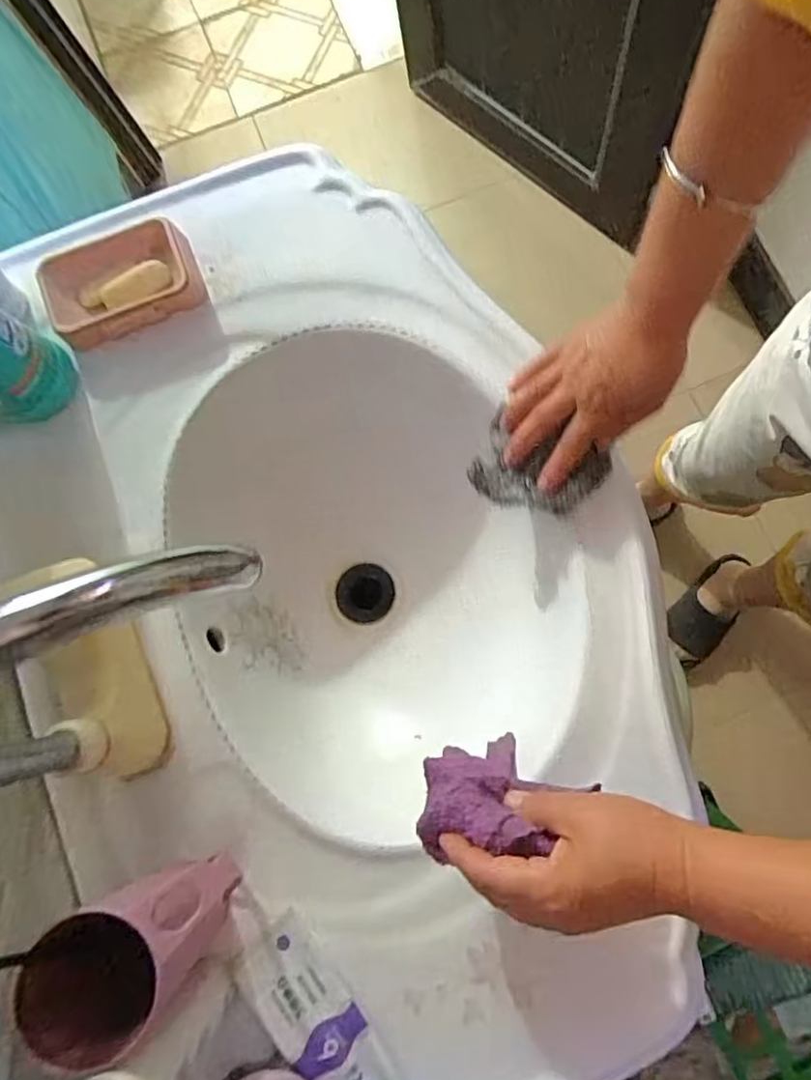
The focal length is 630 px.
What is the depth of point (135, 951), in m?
0.356
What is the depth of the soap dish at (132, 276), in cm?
52.7
